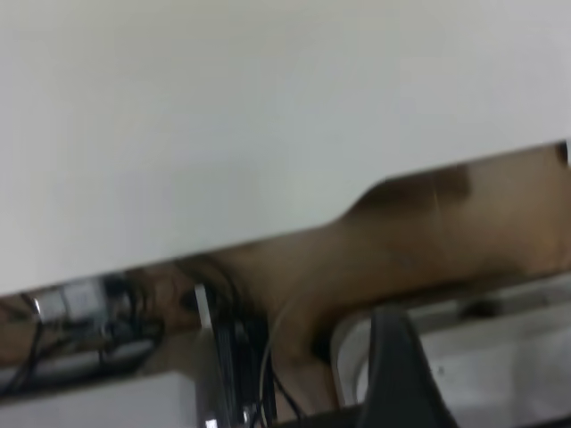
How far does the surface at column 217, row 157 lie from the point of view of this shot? 41.9 centimetres.
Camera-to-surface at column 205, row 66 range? 41.8 centimetres.
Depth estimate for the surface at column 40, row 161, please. 41.2 centimetres.
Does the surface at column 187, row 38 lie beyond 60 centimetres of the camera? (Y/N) N.
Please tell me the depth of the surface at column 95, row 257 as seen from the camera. 41.4 centimetres.
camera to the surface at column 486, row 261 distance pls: 116.2 centimetres.
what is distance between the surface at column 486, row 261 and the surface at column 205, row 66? 90.7 centimetres.
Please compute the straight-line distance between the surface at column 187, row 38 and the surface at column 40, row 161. 14.4 centimetres.
